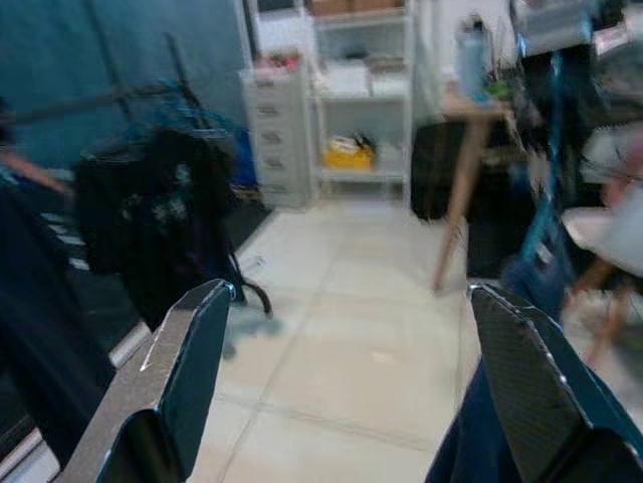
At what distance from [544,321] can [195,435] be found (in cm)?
7.4

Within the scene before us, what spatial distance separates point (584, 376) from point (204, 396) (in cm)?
7.2

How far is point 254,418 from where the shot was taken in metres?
1.114

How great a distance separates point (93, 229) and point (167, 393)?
3.644 feet

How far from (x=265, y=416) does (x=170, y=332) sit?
1.146m

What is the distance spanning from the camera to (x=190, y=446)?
0.251 ft

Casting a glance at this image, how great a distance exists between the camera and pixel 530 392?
78 millimetres

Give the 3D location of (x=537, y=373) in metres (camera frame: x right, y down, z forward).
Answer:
(0.041, 0.026, 0.077)

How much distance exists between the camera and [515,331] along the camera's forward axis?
8.6 cm

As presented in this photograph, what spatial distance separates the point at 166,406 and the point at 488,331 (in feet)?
0.239

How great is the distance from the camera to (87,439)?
0.062m

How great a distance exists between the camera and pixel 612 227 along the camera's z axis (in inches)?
36.01

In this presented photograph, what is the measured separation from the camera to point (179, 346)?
0.248 ft

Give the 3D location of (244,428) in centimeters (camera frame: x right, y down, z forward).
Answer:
(-21.6, 51.8, 109.0)

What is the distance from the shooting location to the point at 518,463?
0.265 feet

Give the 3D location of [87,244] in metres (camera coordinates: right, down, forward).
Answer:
(-0.611, 0.019, 1.040)

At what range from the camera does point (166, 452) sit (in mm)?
69
